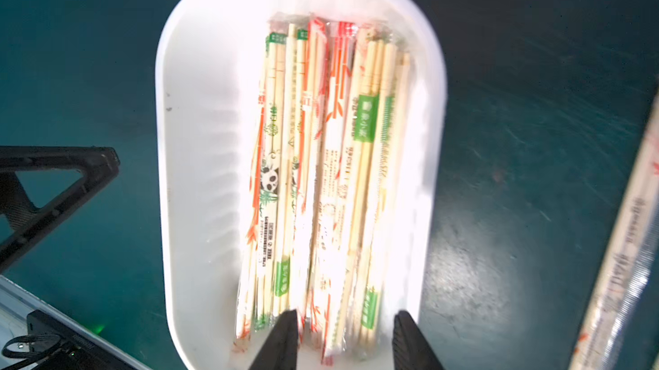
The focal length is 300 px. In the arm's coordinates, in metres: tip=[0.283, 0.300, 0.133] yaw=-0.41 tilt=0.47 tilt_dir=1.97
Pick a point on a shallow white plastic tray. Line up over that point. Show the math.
Shallow white plastic tray: pixel (210, 45)
Spot straight below the gripper: (398, 220)
Gap right in the image ≈ -0.116 m
Gap up in the image ≈ 0.106 m
Image right, in the arm's axes = (cos(yaw), sin(yaw)) = (cos(-0.41), sin(-0.41)) = (0.917, -0.399)
Image up, in the arm's axes = (-sin(yaw), cos(yaw)) = (0.399, 0.917)
Move = gap right * image right + gap up * image up = -0.116 * (0.917, -0.399) + 0.106 * (0.399, 0.917) = (-0.064, 0.143) m
Goal = tip + move = (0.283, 0.300) + (-0.064, 0.143) = (0.219, 0.443) m
Length of the move = sqrt((-0.064)^2 + 0.143^2) = 0.157 m
Lined up before moving (within 0.02 m)? 0.157 >= 0.02, so no
